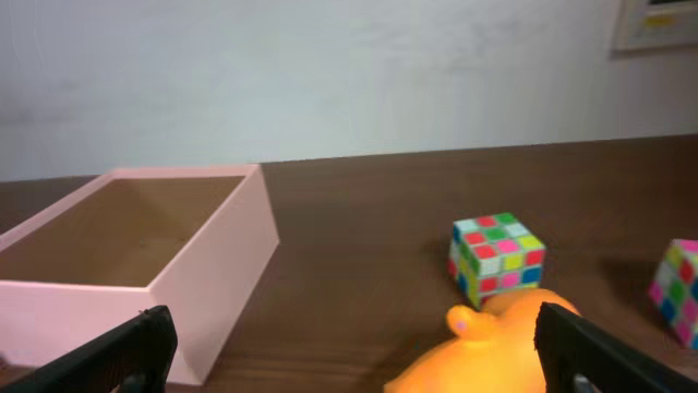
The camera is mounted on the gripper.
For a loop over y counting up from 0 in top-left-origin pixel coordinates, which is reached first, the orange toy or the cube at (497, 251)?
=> the cube
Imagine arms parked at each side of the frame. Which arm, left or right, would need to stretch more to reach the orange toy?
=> left
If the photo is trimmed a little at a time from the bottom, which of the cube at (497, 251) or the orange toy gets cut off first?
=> the orange toy
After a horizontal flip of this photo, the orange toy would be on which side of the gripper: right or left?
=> left
